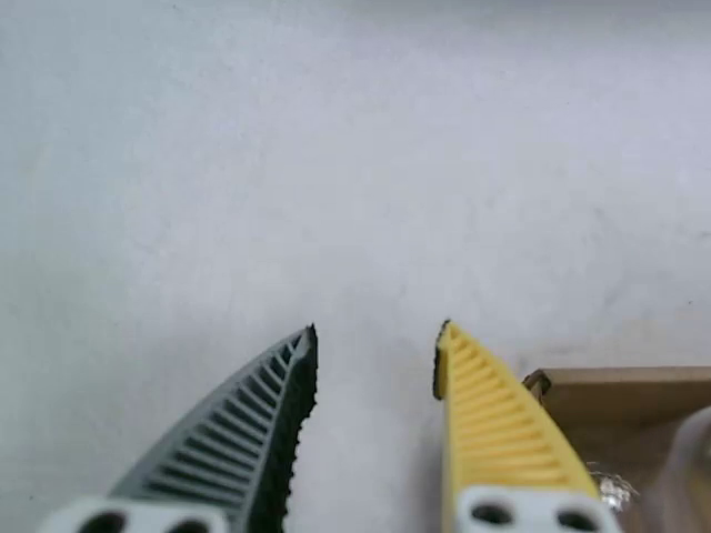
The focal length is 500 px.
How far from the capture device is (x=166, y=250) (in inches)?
9.73

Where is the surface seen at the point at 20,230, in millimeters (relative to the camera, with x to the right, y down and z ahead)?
(-171, -20, 256)

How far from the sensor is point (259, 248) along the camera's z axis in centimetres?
24.7

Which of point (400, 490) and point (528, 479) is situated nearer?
point (528, 479)

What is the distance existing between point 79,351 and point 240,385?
151mm

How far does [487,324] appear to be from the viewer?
22.1cm

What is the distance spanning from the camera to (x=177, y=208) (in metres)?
0.26

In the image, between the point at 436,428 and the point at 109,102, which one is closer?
the point at 436,428

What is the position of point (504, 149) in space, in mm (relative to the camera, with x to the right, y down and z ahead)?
(83, -67, 281)

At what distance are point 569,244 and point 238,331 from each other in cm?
16.2

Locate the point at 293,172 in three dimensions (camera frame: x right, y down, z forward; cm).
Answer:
(-3.4, -5.3, 27.5)

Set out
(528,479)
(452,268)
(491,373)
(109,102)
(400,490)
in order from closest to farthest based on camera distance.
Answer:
(528,479) → (491,373) → (400,490) → (452,268) → (109,102)

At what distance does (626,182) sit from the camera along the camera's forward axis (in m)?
0.26

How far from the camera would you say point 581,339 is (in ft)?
0.71

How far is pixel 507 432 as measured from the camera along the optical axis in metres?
0.10

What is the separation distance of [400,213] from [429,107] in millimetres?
85

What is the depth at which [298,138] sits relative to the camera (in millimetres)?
291

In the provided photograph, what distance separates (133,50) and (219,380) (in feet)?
0.83

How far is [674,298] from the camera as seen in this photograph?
0.23 m

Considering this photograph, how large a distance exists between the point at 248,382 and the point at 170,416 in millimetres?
116

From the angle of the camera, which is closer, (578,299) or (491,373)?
(491,373)

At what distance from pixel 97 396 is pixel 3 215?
124 millimetres

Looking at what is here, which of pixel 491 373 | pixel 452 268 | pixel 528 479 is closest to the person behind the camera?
pixel 528 479
